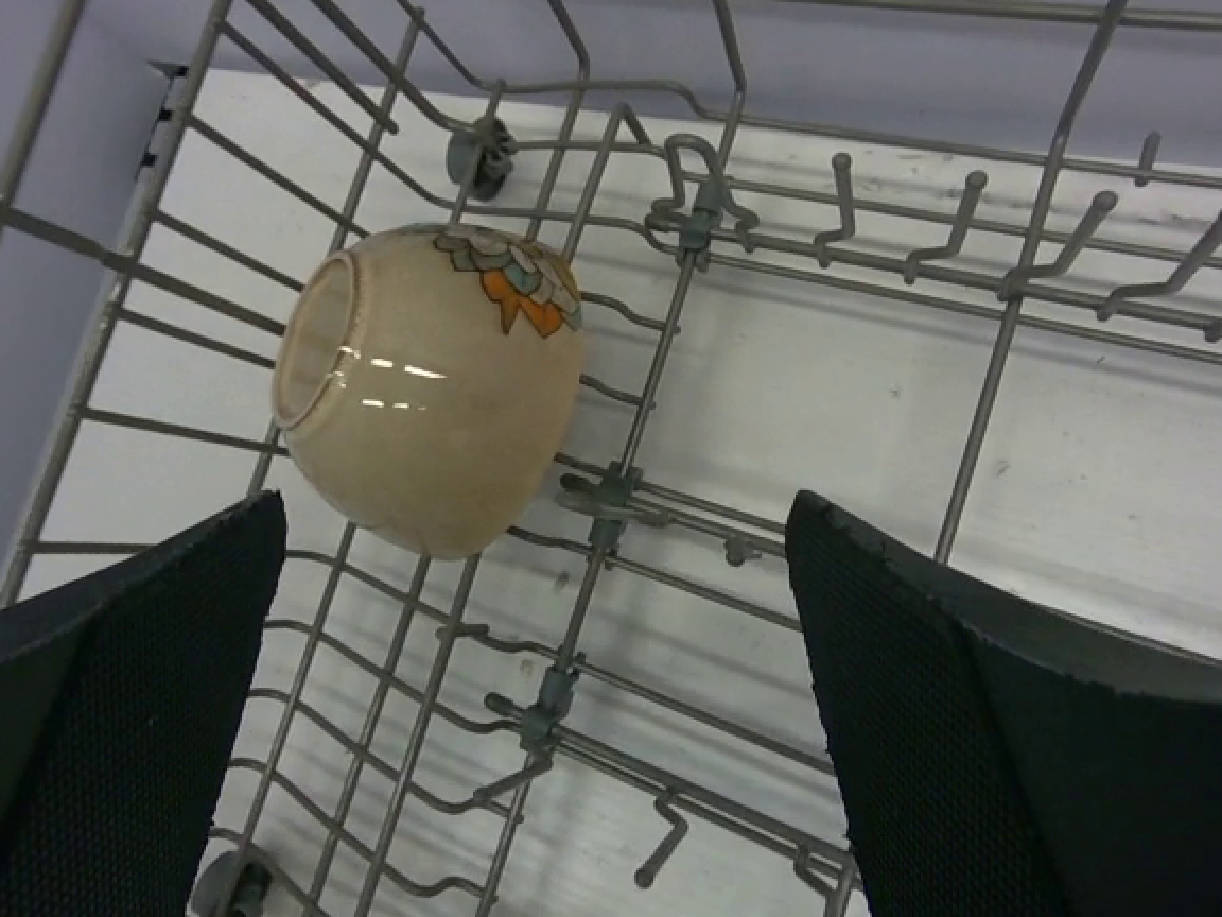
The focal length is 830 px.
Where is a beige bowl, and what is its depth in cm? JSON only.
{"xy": [427, 368], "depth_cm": 22.9}
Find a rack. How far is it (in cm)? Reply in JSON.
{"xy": [1036, 240], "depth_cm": 26.1}
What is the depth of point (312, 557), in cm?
35.0
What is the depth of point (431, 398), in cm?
23.0
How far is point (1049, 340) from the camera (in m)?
0.28
